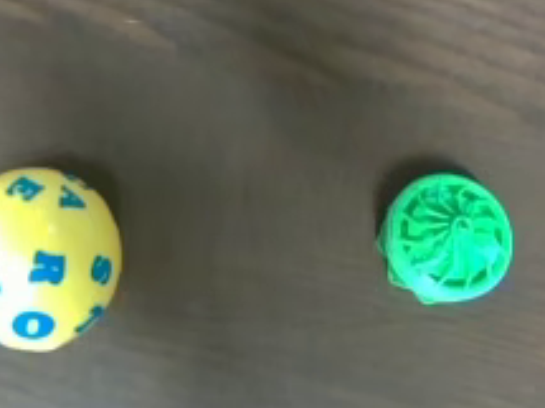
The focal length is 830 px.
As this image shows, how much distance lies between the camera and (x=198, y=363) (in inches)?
13.24

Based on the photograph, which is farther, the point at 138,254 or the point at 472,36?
the point at 472,36

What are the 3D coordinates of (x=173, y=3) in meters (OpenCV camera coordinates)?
(-0.047, -0.094, 0.377)

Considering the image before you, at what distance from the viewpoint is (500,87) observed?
1.277ft

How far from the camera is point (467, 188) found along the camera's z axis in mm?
343

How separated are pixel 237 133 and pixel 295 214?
0.04m

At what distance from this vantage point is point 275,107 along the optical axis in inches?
14.58

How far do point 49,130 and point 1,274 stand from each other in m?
0.10

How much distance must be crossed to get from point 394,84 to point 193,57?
3.67 inches

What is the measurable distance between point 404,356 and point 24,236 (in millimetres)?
164

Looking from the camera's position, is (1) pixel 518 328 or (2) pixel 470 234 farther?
(1) pixel 518 328

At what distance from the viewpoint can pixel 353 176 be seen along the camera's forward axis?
0.37 metres

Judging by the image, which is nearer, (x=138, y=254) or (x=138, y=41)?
(x=138, y=254)

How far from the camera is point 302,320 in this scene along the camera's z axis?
0.35 m

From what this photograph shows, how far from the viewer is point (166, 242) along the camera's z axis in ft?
1.14

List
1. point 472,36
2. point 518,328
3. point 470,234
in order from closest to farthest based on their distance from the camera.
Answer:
point 470,234 → point 518,328 → point 472,36

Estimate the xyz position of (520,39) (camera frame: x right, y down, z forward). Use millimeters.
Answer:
(118, -79, 398)

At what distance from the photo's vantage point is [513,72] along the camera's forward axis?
0.39 m

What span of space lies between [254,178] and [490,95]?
119mm

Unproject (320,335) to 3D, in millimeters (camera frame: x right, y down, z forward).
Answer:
(19, 54, 346)

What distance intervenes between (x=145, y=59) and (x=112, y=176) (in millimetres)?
57

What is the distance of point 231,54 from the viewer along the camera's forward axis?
37.4cm

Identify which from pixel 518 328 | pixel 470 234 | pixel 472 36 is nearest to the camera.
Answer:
pixel 470 234
